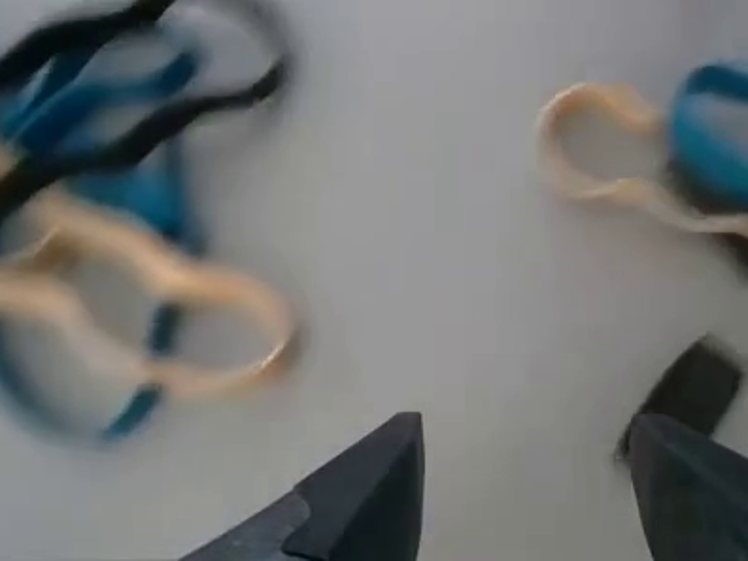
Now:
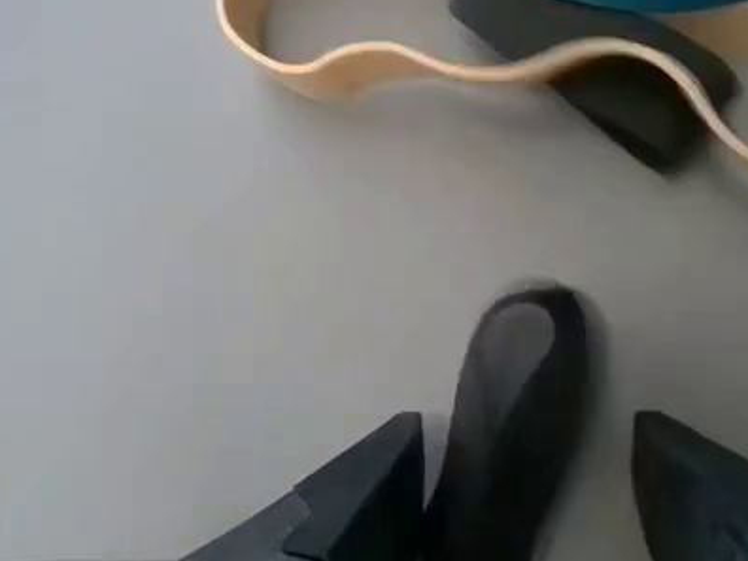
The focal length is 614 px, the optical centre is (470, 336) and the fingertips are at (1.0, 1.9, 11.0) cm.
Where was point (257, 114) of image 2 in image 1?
[539, 201]
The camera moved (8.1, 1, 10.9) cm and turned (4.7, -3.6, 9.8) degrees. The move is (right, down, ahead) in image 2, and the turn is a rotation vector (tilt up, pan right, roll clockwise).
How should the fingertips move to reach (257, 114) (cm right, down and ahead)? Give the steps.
Same point in image 1: (539, 201)
Lens distortion: small
Corrected for the turn = (539, 201) rotated by (-4.7, 3.6, -9.8) degrees = (557, 239)
Parallax in x = 557 - 257 = 300 px
Pixels from centre = 557 - 470 = 87 px
Depth = (focal length * move right - pixels from centre * move ahead) / parallax = (614 * 8.1 - 87 * 10.9) / 300 = (4973.4 - 948.3) / 300 = 4025.1 / 300 = 13.4 cm
Right of the camera = (x - centre x) * depth / focal length = (257 - 470) * 13.4 / 614 = -4.6 cm
Down from the camera = (y - centre y) * depth / focal length = (114 - 336) * 13.4 / 614 = -4.8 cm
From the fingertips = (right, down, depth) - fingertips = (-4.6, -4.8, 13.4) - (1.0, 1.9, 11.0) = (-5.6, -6.7, 2.4) cm
Would closing now pinch that exact spot? no
